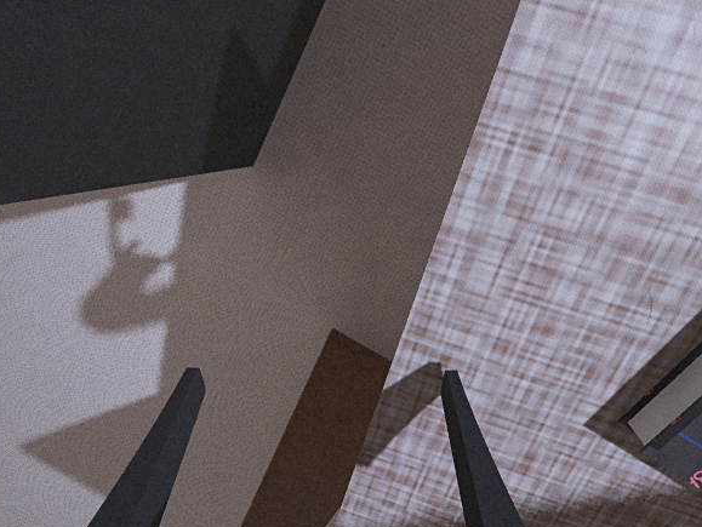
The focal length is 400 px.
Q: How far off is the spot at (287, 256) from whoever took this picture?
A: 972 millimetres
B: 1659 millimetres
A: A
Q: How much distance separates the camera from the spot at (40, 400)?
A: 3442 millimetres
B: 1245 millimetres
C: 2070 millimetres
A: B
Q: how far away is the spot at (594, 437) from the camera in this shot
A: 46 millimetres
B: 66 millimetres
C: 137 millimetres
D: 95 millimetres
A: C
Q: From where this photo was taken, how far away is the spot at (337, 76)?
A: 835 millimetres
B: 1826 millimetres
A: A
